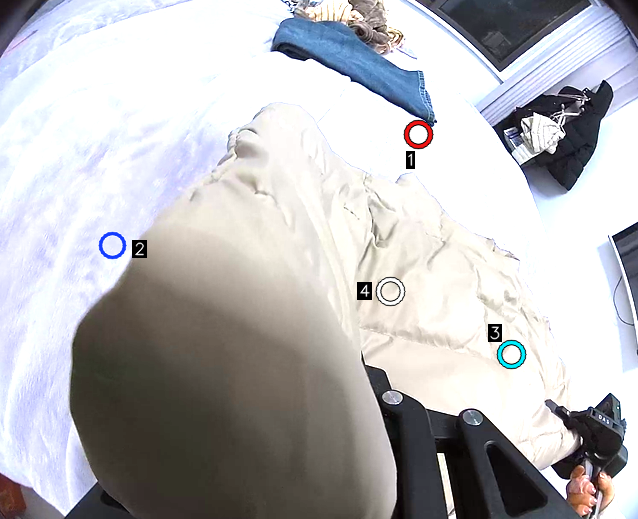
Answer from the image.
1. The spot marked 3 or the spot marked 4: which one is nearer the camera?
The spot marked 4 is closest.
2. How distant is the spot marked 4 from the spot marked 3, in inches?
Just about 8 inches.
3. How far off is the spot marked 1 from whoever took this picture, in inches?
About 18 inches from the camera.
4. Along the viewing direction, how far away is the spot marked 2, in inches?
Maybe 6 inches.
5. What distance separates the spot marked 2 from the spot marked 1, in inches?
Around 21 inches.
